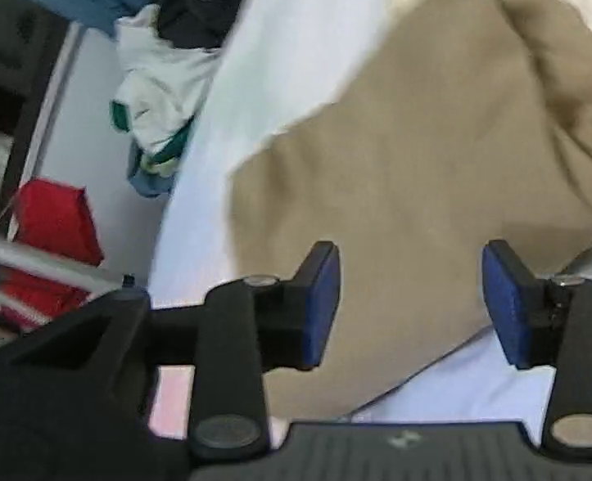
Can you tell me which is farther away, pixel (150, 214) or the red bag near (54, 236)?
Pixel (150, 214), it's more distant.
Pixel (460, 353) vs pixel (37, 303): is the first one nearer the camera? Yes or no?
yes
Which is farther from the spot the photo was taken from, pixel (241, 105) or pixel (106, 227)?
The farther one is pixel (106, 227).
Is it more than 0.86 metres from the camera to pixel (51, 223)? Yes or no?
yes
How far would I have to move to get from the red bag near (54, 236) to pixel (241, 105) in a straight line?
About 0.99 metres apart.
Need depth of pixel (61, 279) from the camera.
It's about 1.26 metres away.
